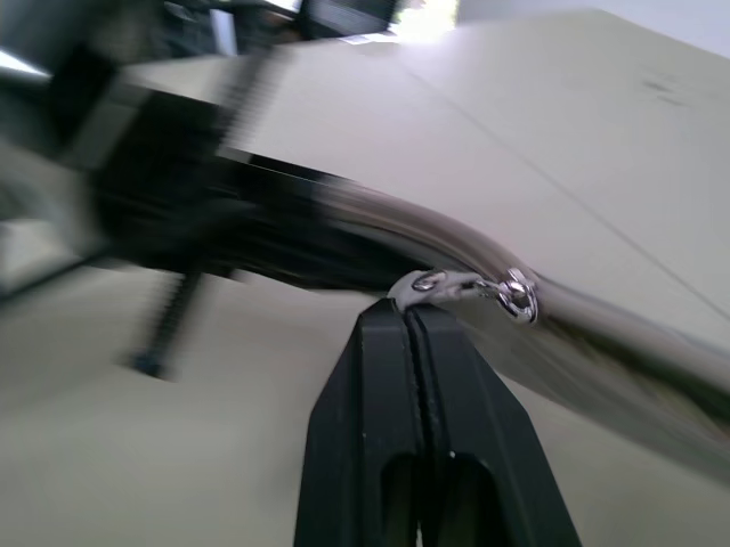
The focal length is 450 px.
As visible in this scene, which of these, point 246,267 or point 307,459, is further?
point 246,267

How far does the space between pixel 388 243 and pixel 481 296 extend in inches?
1.08

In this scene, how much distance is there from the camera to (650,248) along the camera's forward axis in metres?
0.294

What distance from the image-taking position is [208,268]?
0.410 feet

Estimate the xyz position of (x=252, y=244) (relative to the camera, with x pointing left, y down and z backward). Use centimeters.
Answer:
(2.8, -0.8, -12.0)

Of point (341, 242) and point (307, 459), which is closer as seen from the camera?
point (307, 459)

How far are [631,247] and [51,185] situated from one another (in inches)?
12.45

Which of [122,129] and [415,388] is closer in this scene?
[415,388]

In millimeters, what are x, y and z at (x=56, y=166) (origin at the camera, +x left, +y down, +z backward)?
(73, -26, -108)

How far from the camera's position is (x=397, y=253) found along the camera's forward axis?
11.0cm

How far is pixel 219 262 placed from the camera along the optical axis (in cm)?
12.4

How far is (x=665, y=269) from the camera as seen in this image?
281 millimetres

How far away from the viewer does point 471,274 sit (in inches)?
3.67

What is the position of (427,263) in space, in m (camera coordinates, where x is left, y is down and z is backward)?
(-0.016, -0.002, -0.104)

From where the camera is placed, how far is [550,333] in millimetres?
94

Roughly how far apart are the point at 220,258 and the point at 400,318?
0.063m

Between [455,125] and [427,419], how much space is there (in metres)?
0.391

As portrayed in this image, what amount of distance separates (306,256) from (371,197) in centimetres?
2.3

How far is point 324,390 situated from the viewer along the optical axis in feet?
0.223

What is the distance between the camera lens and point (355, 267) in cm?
11.4
